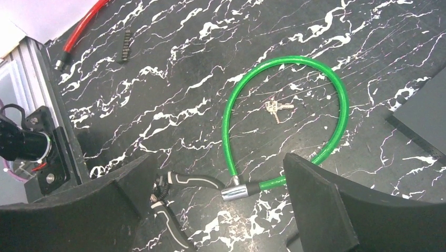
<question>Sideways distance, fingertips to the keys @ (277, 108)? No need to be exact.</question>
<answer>Right 9 centimetres.</answer>
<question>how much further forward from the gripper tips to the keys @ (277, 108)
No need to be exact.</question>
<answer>About 18 centimetres.</answer>
